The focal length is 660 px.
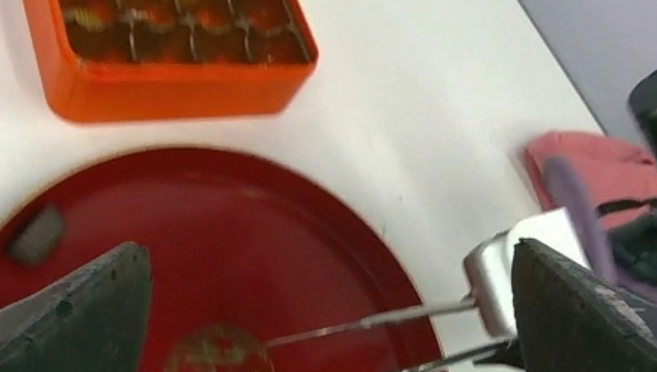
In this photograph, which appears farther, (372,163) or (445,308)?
(372,163)

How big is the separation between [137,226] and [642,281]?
0.29m

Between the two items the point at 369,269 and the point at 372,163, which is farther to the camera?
the point at 372,163

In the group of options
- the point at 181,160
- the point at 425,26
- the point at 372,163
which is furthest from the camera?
the point at 425,26

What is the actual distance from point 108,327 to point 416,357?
1.181 feet

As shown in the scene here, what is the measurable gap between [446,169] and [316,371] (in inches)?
9.31

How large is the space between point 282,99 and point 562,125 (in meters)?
0.35

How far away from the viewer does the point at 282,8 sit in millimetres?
506

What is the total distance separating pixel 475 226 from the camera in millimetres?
561

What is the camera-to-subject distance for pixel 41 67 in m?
0.42

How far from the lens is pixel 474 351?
1.250 feet

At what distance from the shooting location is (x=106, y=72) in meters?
0.39

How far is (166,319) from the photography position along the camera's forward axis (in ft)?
1.27

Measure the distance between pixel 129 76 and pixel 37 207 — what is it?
95 millimetres

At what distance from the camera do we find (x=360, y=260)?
0.48 metres

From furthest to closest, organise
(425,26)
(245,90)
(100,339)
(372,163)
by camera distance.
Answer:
(425,26) → (372,163) → (245,90) → (100,339)

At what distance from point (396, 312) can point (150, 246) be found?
0.16 m

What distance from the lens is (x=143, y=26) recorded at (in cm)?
43.6

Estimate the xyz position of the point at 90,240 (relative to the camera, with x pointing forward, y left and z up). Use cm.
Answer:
(38.8, 14.0, -3.2)

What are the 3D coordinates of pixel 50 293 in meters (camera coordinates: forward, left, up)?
(0.112, 0.047, -0.018)

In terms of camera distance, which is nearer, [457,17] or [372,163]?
[372,163]

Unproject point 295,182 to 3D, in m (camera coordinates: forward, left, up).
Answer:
(0.464, 0.023, 0.002)

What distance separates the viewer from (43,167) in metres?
0.40
